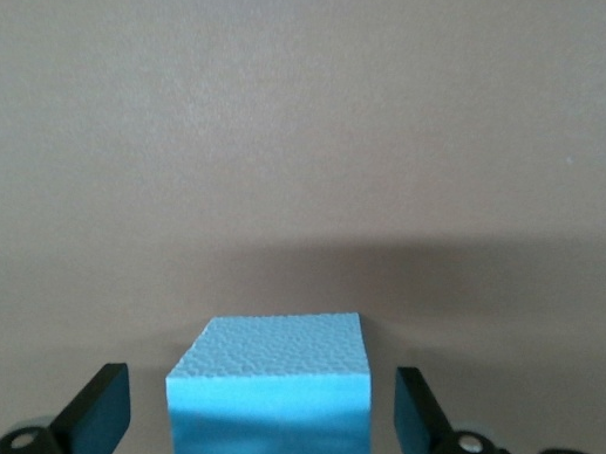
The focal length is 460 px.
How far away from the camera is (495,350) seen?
18.3 centimetres

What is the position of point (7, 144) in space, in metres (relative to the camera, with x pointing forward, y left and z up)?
(0.184, 0.123, 0.034)

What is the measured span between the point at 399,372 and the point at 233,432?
0.053 metres

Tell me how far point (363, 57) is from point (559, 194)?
9.3cm

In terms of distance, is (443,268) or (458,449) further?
(443,268)

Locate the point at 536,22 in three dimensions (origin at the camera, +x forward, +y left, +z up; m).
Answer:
(0.171, -0.089, 0.078)

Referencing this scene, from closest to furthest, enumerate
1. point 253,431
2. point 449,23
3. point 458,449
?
1. point 458,449
2. point 253,431
3. point 449,23

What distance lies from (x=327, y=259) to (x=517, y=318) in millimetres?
79

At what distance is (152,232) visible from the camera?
185 mm

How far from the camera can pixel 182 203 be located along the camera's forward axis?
0.601 ft

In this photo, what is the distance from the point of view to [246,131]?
17.9cm

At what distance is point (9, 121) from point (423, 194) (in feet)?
0.564

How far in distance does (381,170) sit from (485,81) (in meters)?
0.053

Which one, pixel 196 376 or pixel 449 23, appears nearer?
pixel 196 376

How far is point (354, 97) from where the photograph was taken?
0.578ft

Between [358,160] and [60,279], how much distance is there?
5.24 inches

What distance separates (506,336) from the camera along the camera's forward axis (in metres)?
0.183

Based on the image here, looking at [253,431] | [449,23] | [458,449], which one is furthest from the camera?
[449,23]

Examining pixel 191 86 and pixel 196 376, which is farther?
pixel 191 86

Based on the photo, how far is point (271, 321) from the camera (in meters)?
0.180

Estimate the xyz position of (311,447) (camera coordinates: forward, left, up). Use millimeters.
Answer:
(129, -2, -62)

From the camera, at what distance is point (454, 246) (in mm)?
180

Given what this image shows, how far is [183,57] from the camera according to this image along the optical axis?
0.178 meters
